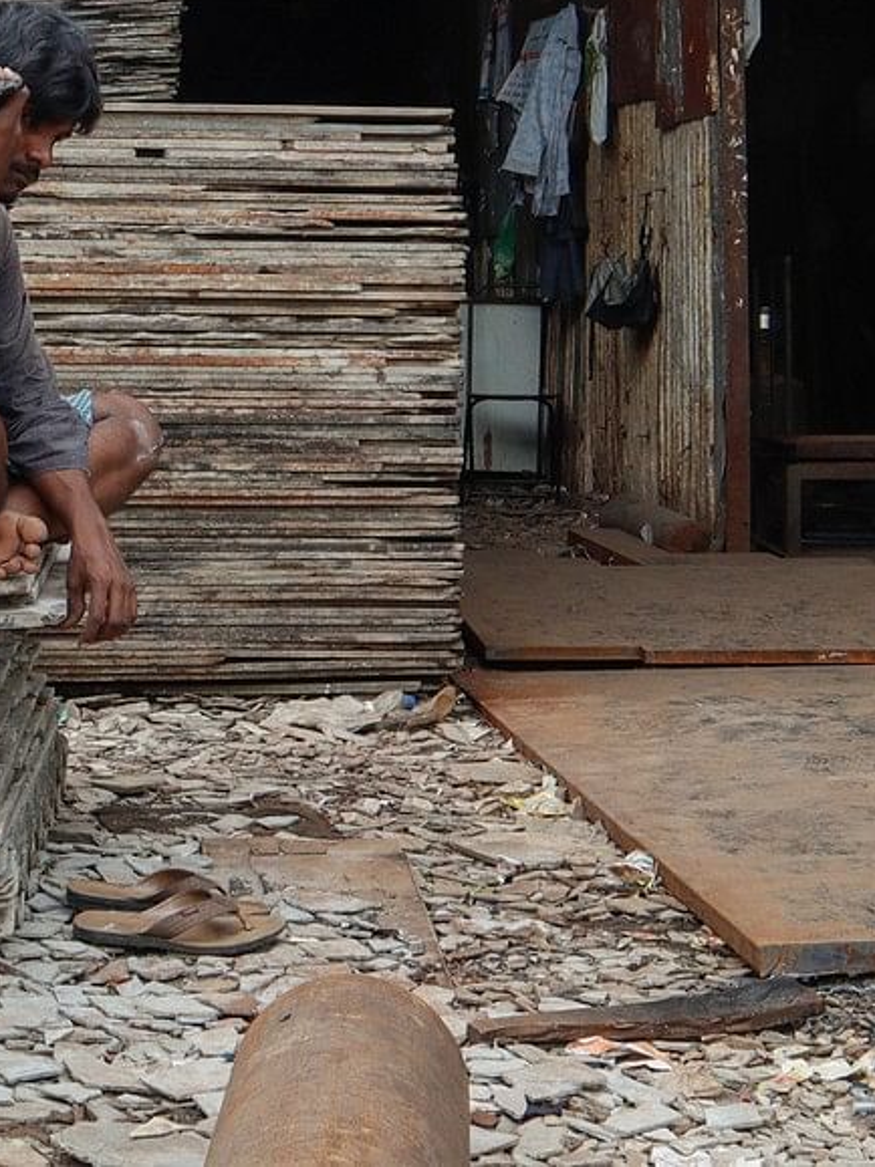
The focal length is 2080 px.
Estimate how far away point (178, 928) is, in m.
3.594
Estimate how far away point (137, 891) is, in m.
3.795
